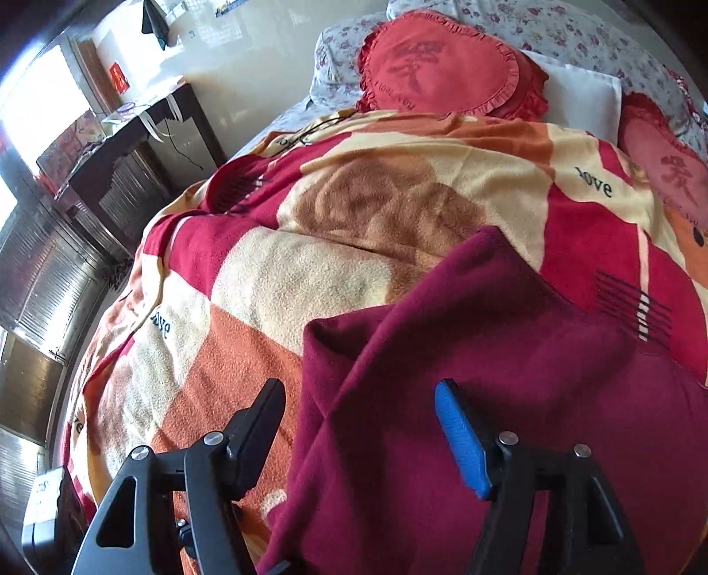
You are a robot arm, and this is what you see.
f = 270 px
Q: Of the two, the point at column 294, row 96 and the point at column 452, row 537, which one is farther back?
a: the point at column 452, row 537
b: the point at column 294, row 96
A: b: the point at column 294, row 96
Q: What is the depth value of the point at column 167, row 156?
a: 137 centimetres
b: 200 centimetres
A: a: 137 centimetres
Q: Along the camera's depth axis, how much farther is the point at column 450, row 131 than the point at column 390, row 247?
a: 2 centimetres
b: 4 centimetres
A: b: 4 centimetres
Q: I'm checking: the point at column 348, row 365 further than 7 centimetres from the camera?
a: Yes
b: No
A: a: Yes
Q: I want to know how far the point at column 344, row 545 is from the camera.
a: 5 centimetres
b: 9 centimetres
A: b: 9 centimetres
